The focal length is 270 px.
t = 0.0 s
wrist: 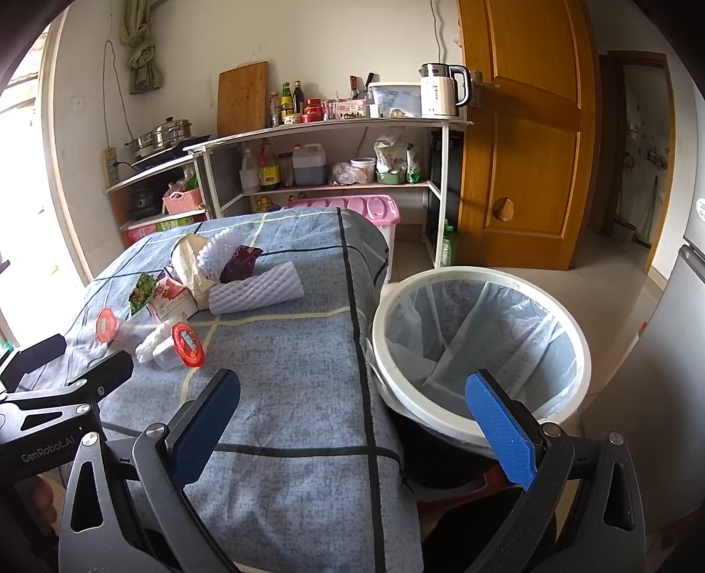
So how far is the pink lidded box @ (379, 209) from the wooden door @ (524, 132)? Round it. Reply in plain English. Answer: A string stretched from the pink lidded box @ (379, 209) to the wooden door @ (524, 132) would measure 0.80m.
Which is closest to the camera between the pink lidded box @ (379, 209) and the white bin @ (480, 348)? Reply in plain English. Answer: Between the pink lidded box @ (379, 209) and the white bin @ (480, 348), the lens is nearest to the white bin.
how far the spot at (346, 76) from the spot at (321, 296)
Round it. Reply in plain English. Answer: From the spot at (346, 76) to the spot at (321, 296) it is 1.38m.
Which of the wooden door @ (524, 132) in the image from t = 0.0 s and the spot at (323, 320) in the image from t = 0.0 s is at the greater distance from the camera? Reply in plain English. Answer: Between the wooden door @ (524, 132) in the image from t = 0.0 s and the spot at (323, 320) in the image from t = 0.0 s, the more distant from the lens is the wooden door @ (524, 132) in the image from t = 0.0 s.
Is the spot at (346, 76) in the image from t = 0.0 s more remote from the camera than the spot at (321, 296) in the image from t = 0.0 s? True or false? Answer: True
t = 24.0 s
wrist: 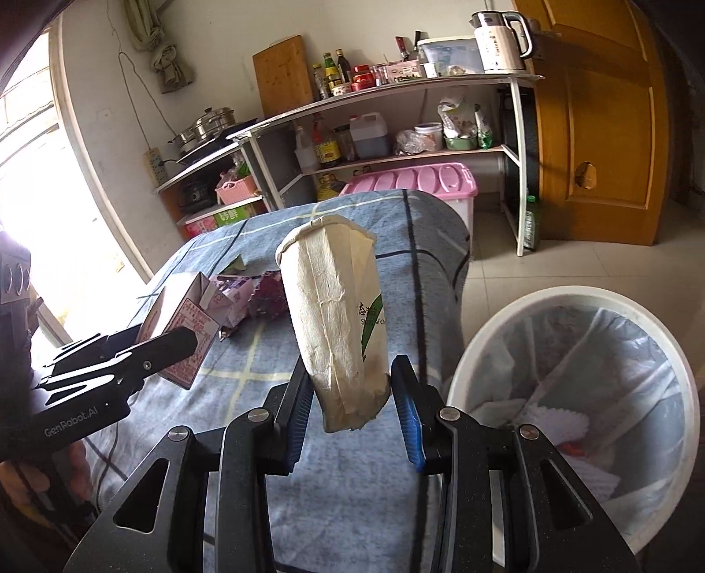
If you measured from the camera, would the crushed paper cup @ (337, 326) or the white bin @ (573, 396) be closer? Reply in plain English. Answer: Checking the crushed paper cup @ (337, 326) against the white bin @ (573, 396), the one with less depth is the crushed paper cup.
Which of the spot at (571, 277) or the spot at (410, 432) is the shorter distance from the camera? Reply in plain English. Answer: For the spot at (571, 277) versus the spot at (410, 432), closer to the camera is the spot at (410, 432).
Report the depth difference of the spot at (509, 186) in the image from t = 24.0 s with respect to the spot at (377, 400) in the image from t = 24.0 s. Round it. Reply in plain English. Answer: Relative to the camera, the spot at (509, 186) in the image from t = 24.0 s is deeper than the spot at (377, 400) in the image from t = 24.0 s by 0.97m.
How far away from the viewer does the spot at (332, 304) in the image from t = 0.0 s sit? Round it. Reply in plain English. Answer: The camera depth at the spot at (332, 304) in the image from t = 0.0 s is 0.30m.
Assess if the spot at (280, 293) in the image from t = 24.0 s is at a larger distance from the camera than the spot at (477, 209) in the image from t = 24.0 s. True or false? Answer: False
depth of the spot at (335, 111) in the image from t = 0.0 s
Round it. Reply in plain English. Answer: By my estimate, the spot at (335, 111) in the image from t = 0.0 s is 1.11m from the camera.
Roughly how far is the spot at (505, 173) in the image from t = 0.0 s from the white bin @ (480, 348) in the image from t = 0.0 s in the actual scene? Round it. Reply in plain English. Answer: Taking depth into account, the spot at (505, 173) in the image from t = 0.0 s and the white bin @ (480, 348) in the image from t = 0.0 s are 1.06m apart.
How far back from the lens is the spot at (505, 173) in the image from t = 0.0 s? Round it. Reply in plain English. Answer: The camera depth at the spot at (505, 173) in the image from t = 0.0 s is 1.02m.
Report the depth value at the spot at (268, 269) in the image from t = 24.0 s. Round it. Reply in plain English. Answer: The depth of the spot at (268, 269) in the image from t = 24.0 s is 0.37m.
